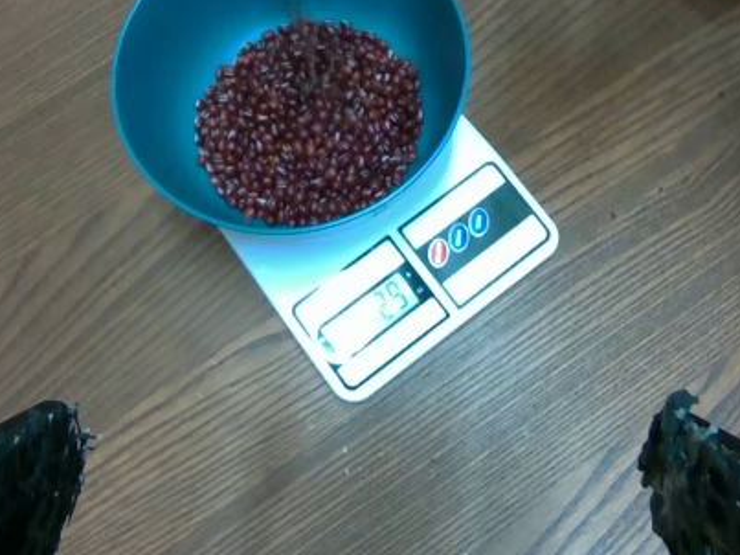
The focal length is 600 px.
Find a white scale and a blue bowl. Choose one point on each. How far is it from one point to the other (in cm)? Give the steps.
White scale: pixel (375, 285), depth ≈ 32.9 cm
Blue bowl: pixel (208, 6), depth ≈ 32.1 cm
Offset across the image ≈ 17.6 cm
Depth offset = 32.9 − 32.1 = 0.8 cm
Straight-line distance = √(offset across the image² + depth offset²) = √(17.6² + 0.8²) = 17.6 cm
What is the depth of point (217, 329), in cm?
34.7
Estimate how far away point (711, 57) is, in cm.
37.6
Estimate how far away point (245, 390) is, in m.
0.34
